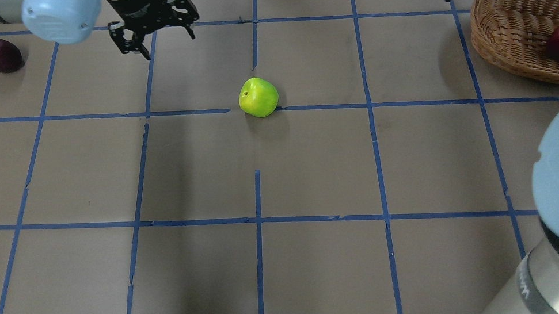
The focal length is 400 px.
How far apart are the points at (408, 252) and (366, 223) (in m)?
0.089
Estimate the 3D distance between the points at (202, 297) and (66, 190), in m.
0.355
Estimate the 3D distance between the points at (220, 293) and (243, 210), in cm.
15.6
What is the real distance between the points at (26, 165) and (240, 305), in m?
0.536
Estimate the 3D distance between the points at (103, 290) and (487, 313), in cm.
62.9
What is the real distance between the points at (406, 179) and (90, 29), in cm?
64.3
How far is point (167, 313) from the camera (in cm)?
72.5
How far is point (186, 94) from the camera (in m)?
0.909
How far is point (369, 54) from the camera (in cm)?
93.0
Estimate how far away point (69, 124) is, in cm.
89.7
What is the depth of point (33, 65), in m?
0.959
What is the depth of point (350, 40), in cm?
94.4
